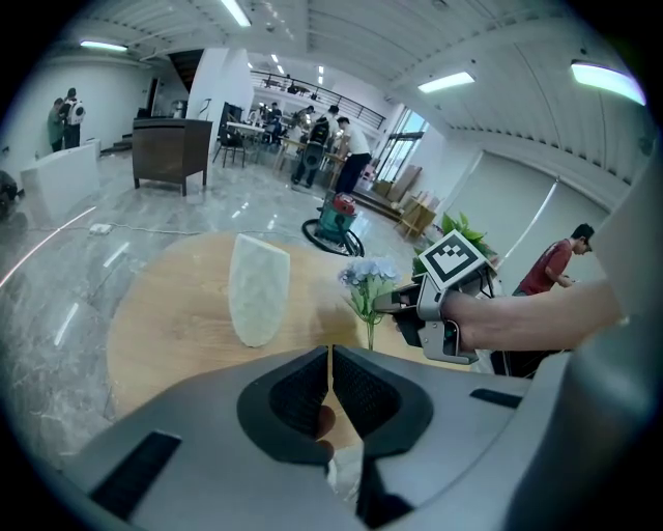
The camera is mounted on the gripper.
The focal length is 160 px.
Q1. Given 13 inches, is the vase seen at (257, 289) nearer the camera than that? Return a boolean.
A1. true

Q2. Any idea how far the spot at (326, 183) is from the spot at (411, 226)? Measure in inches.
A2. 79.0 inches

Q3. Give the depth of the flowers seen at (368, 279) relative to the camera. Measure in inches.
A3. 12.5 inches

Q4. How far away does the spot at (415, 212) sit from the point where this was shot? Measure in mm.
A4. 2571 millimetres

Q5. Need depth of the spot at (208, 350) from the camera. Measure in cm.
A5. 19.9 centimetres

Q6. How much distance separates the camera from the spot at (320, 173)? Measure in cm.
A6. 326.9 centimetres

